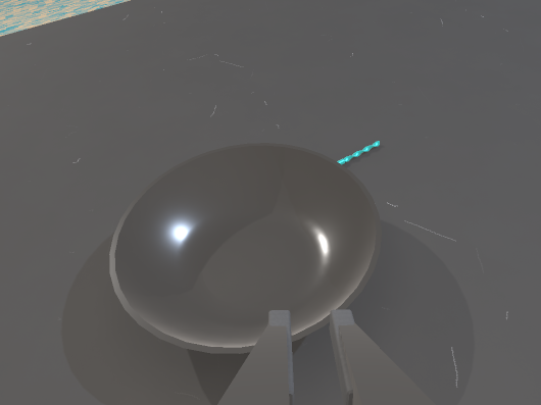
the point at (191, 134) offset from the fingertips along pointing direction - 254 mm
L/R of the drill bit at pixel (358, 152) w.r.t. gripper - Right
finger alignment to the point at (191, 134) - Left by 87 mm, up by 18 mm
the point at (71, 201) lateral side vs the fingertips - Left
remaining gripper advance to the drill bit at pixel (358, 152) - 205 mm
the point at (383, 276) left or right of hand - Right
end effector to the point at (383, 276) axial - 103 mm
